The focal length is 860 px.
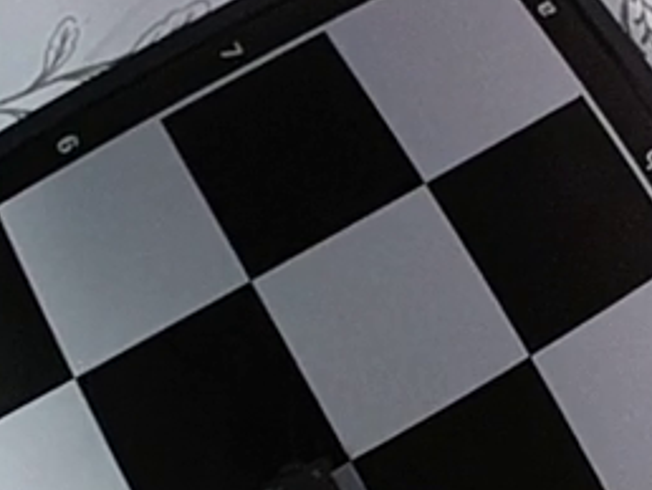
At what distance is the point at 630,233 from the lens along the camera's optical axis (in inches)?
5.26

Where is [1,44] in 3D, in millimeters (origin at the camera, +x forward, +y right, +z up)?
(163, -65, 41)

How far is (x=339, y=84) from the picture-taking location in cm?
14.1

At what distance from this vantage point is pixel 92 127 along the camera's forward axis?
14.0 centimetres

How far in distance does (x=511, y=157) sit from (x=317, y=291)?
0.125ft

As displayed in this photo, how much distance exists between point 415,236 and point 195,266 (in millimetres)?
35

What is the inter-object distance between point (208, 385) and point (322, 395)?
1.7cm

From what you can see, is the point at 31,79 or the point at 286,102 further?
the point at 31,79

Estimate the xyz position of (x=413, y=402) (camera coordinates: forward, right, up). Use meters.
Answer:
(0.128, 0.013, -0.023)

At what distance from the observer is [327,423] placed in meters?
0.13

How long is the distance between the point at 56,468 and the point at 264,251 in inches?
1.85

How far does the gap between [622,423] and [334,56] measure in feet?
0.25

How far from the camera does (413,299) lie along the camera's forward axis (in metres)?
0.13

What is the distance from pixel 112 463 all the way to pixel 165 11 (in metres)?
0.09

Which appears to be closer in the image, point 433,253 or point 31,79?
point 433,253

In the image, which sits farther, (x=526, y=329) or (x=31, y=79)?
(x=31, y=79)

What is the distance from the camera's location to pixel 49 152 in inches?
5.49

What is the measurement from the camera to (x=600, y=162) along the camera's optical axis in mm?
137

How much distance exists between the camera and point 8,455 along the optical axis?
0.415 ft

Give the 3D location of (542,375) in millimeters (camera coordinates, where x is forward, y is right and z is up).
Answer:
(128, 33, -19)

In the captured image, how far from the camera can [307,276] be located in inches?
5.24
